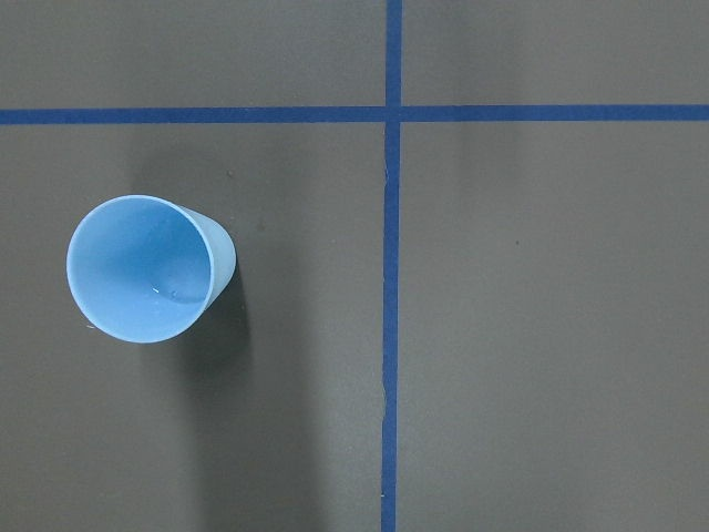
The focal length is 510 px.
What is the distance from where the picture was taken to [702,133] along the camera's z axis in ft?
1.08

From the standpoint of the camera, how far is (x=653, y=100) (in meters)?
0.33

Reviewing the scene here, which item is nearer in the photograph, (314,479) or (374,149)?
(374,149)

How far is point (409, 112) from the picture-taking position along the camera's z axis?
0.33 m

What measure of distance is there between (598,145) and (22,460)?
0.45 metres

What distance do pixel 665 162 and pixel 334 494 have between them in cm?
31.6

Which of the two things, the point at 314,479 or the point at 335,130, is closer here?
the point at 335,130

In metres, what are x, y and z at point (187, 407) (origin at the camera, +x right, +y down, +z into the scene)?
(-0.117, 0.100, 0.358)

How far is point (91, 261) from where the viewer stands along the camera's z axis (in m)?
0.28

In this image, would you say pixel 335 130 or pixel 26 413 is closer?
pixel 335 130

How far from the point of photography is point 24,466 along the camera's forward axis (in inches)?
14.39

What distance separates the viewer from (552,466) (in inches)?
13.87

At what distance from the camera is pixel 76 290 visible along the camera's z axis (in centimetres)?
26.8

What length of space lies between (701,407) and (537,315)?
129mm

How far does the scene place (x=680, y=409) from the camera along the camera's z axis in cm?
34.5

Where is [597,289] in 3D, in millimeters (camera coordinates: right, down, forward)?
(162, 17, 340)

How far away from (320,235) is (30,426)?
9.79 inches

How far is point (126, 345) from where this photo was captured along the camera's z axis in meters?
0.35

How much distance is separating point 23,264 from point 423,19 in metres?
0.32

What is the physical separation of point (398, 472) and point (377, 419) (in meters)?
0.04

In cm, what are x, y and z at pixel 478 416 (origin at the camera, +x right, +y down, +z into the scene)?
(8.5, 10.4, 35.1)
